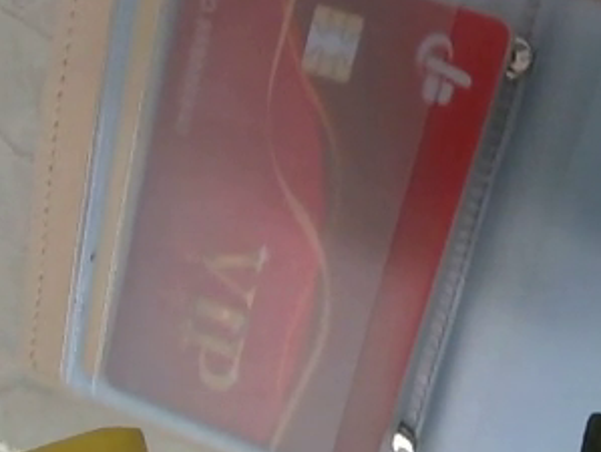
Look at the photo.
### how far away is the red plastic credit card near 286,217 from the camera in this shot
roughly 136 millimetres

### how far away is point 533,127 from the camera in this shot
roughly 118 millimetres

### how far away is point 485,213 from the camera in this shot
roughly 124 millimetres

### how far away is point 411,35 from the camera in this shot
roughly 120 millimetres

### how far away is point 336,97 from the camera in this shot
roughly 127 millimetres

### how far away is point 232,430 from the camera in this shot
roughly 151 millimetres

